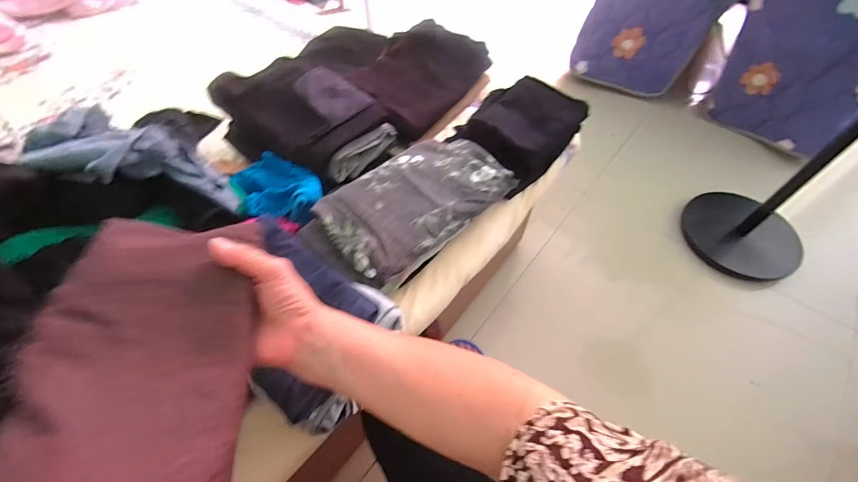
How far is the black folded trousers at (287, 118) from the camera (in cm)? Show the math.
Endpoints: (218, 107), (381, 108)
Real size ≈ 32.5 cm
Size in the image = √((381 - 218)² + (108 - 107)²) = 163 px
Focal length ≈ 390 px
Distance from the camera = focal length × real size / size in the image = 390 × 32.5 / 163 = 77.8 cm
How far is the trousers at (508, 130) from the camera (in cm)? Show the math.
Endpoints: (588, 108), (504, 196)
Real size ≈ 24.6 cm
Size in the image = √((588 - 504)² + (196 - 108)²) = 122 px
Distance from the camera = focal length × real size / size in the image = 390 × 24.6 / 122 = 78.6 cm
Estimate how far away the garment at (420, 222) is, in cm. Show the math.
Endpoints: (336, 267), (483, 148)
Real size ≈ 31.2 cm
Size in the image = √((483 - 336)² + (267 - 148)²) = 189 px
Distance from the camera = focal length × real size / size in the image = 390 × 31.2 / 189 = 64.4 cm
